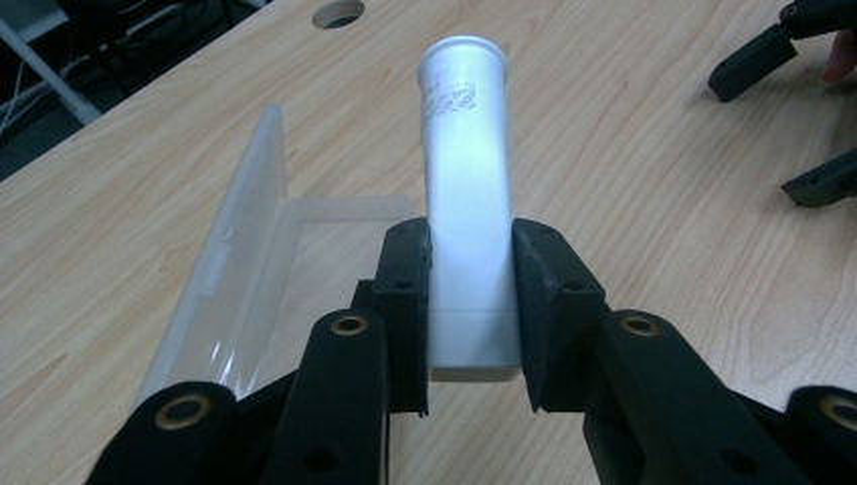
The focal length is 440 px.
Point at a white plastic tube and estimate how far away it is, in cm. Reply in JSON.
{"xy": [473, 342], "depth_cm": 9.1}
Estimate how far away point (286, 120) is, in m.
0.321
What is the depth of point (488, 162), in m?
0.109
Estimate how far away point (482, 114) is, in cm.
11.6
